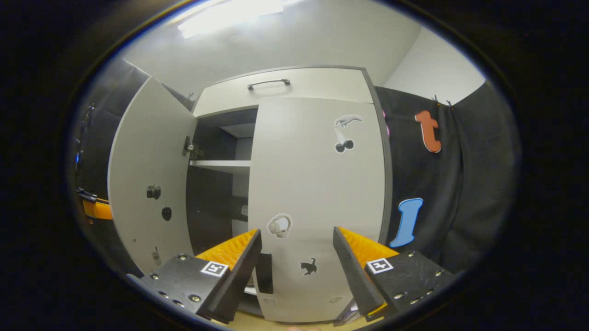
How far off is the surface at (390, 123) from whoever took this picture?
~0.585m

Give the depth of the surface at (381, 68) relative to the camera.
~1.335m

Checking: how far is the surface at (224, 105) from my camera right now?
~0.341m

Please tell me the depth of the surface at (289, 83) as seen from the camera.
~0.319m

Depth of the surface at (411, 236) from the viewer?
~0.507m

